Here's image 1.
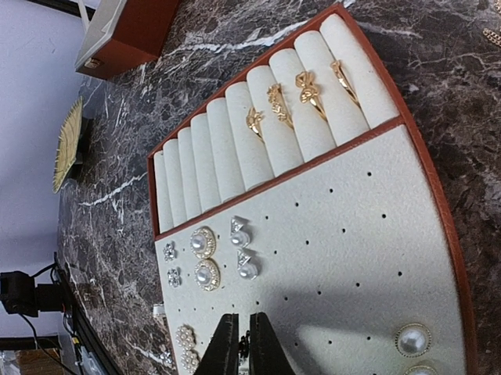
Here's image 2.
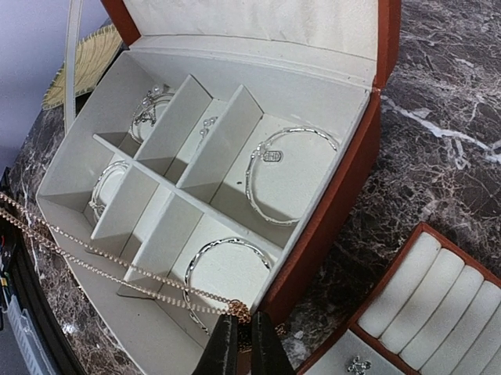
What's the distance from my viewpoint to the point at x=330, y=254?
146 millimetres

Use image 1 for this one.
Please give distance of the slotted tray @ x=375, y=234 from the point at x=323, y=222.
19 millimetres

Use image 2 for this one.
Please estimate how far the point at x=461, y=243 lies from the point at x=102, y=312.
205 millimetres

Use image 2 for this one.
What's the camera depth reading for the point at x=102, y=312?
125 millimetres

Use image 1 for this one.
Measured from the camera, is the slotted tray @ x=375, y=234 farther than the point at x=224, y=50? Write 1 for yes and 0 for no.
0

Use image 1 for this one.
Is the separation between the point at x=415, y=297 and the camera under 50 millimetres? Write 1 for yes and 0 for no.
0

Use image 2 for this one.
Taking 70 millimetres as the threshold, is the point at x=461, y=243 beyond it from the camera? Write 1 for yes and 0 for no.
1

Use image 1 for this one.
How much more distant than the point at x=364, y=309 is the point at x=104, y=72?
279 millimetres

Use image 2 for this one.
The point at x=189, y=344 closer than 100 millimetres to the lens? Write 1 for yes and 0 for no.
0

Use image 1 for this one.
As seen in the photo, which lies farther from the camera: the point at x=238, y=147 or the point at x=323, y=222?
The point at x=238, y=147

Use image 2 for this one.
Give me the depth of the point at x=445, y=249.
102 millimetres

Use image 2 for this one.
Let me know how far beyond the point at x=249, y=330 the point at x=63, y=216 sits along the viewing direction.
117 millimetres

